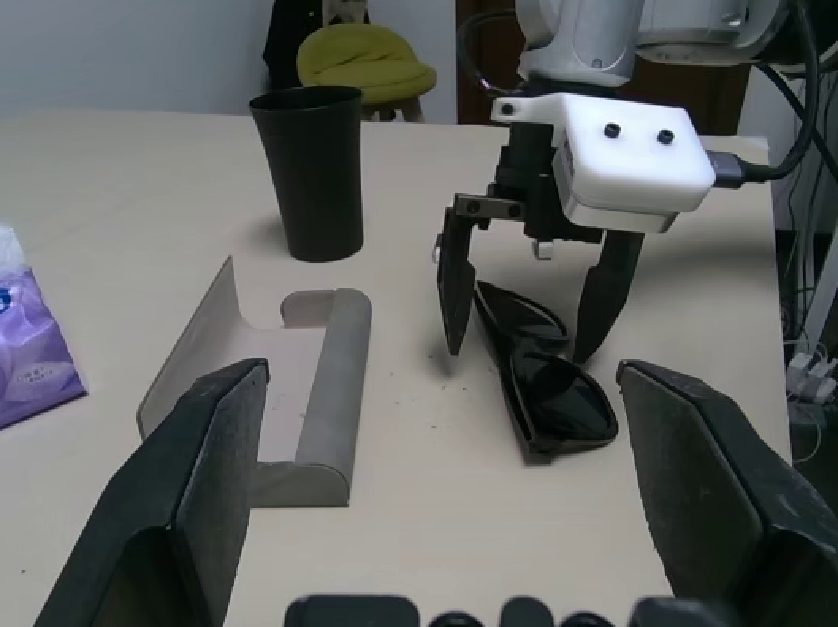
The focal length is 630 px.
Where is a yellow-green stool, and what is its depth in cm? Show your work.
Location: (369, 57)
Opposite edges: (310, 36), (419, 97)
Span in the image = √((419 - 310)² + (97 - 36)²) = 125 px
Actual span ≈ 36.4 cm
Distance = focal length · actual span / span in the image = 630 · 36.4 / 125 = 183.5 cm
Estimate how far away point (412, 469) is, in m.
0.287
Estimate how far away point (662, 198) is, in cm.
21.3
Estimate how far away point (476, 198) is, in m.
0.285
